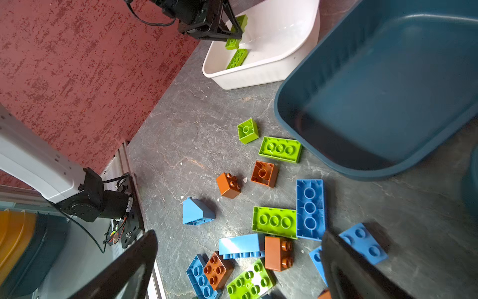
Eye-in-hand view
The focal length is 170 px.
Along the camera's viewing axis, the orange-brown lego at x=218, y=268 is 23.6 centimetres out.
The real-world width of the orange-brown brick at x=229, y=188 is close to 3.1 centimetres.
Comparing the white tub and the orange-brown brick at x=229, y=188, the smaller distance from the camera belongs to the orange-brown brick.
The real-world distance between the white tub at x=281, y=34 and the orange-brown brick at x=229, y=188 is approximately 33.3 centimetres.
